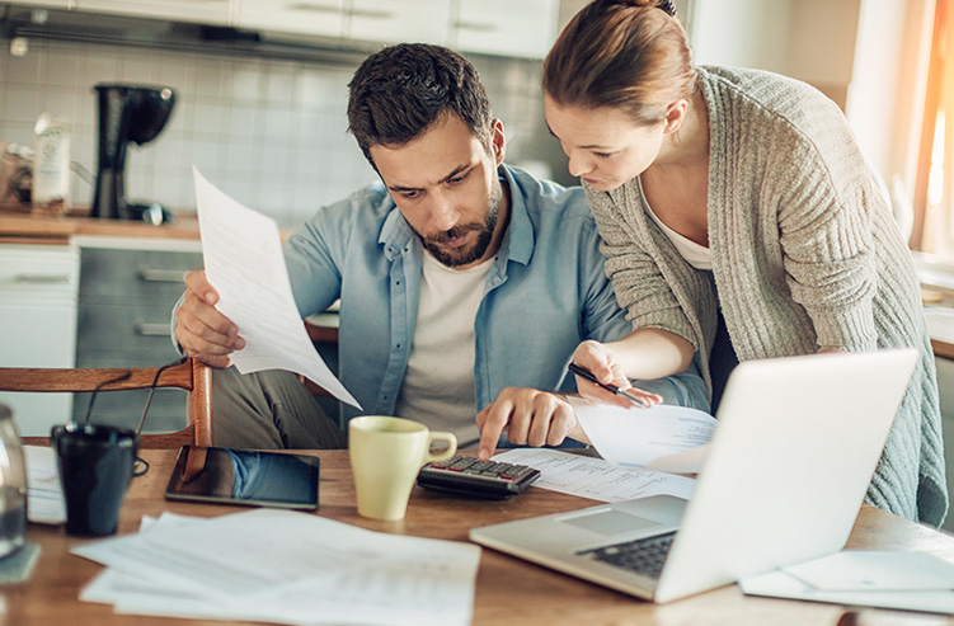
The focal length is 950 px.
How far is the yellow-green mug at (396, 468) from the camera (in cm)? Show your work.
Edges: (347, 449), (457, 449)
Physical span: about 10.3 cm
Span in pixels = 457 - 347 = 110 px
Depth = focal length * physical span / span in pixels = 950 * 10.3 / 110 = 89.0 cm
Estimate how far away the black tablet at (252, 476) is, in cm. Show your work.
Edges: (171, 473), (319, 484)
Physical span: about 15.3 cm
Span in pixels = sqrt((319 - 171)^2 + (484 - 473)^2) = 148 px
Depth = focal length * physical span / span in pixels = 950 * 15.3 / 148 = 98.2 cm
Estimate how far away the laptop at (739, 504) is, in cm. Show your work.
Edges: (559, 572), (917, 354)
Physical span: about 35.1 cm
Span in pixels = sqrt((917 - 559)^2 + (572 - 354)^2) = 419 px
Depth = focal length * physical span / span in pixels = 950 * 35.1 / 419 = 79.6 cm
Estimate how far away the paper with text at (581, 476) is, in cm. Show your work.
Edges: (493, 458), (689, 499)
Physical span: about 23.5 cm
Span in pixels = sqrt((689 - 493)^2 + (499 - 458)^2) = 200 px
Depth = focal length * physical span / span in pixels = 950 * 23.5 / 200 = 111.6 cm
